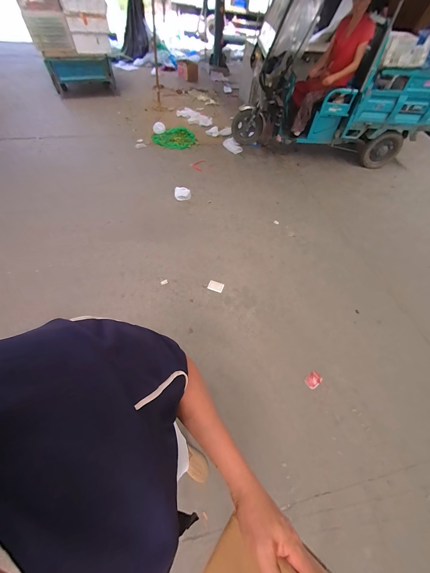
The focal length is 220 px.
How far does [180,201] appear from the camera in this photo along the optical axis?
2263 millimetres

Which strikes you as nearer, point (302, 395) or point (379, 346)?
point (302, 395)

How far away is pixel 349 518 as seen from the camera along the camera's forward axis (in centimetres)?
99.9

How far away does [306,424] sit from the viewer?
1.198 m

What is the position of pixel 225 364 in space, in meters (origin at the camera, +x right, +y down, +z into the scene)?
(0.068, 0.486, 1.348)

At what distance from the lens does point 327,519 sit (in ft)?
3.255

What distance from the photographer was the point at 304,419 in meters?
1.209

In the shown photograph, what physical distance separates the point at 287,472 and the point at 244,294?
106.5 cm

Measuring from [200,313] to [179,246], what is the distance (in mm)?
669

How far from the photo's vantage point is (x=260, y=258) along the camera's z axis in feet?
6.309

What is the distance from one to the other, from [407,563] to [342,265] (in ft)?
5.863

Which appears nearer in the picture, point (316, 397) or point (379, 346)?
point (316, 397)

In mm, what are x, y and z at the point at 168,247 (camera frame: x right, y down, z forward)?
(-408, -340, 1895)

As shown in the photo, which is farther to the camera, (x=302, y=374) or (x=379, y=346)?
(x=379, y=346)

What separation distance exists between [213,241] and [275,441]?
1529mm

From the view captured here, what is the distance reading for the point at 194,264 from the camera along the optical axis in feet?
5.915

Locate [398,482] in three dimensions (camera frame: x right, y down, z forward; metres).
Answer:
(0.907, 0.967, 1.071)

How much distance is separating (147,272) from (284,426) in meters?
1.398

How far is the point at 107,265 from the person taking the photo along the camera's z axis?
184.1 centimetres

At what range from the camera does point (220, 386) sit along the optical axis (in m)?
1.271

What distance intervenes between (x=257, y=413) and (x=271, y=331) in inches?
20.24
